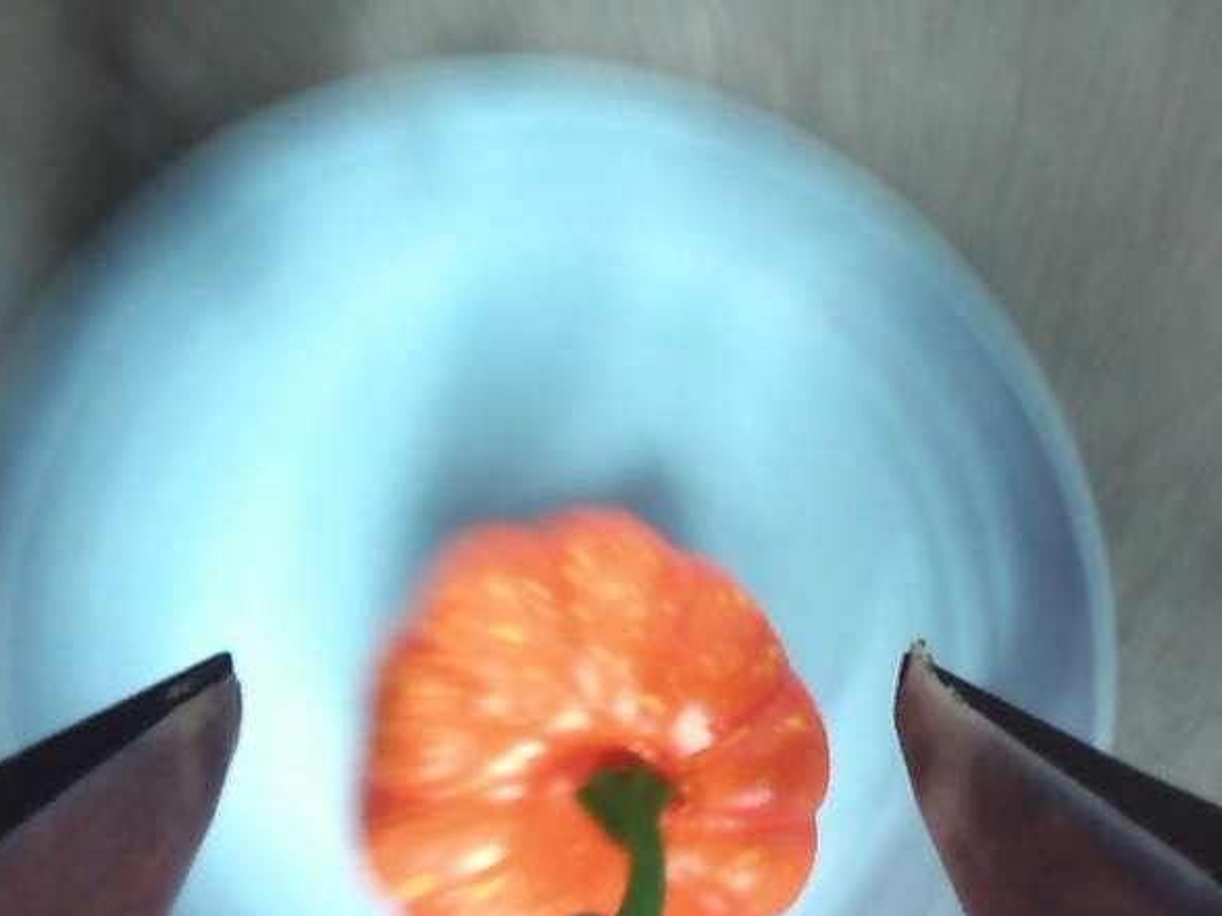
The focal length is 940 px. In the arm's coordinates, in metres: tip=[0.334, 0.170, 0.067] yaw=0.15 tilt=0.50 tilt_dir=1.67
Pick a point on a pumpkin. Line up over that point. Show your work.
Pumpkin: pixel (588, 729)
Spot straight below the gripper: (571, 677)
Gap right in the image: about 0.002 m
Gap up in the image: about -0.007 m
Image right, in the arm's axes = (cos(yaw), sin(yaw)) = (cos(0.15), sin(0.15)) = (0.989, 0.149)
Image up, in the arm's axes = (-sin(yaw), cos(yaw)) = (-0.149, 0.989)
Move = gap right * image right + gap up * image up = 0.002 * (0.989, 0.149) + (-0.007) * (-0.149, 0.989) = (0.003, -0.007) m
Target = tip + move = (0.334, 0.170) + (0.003, -0.007) = (0.337, 0.163) m
Distance to move = sqrt(0.003^2 + (-0.007)^2) = 0.008 m
Lined up to begin with (within 0.02 m)? 0.008 < 0.02, so yes
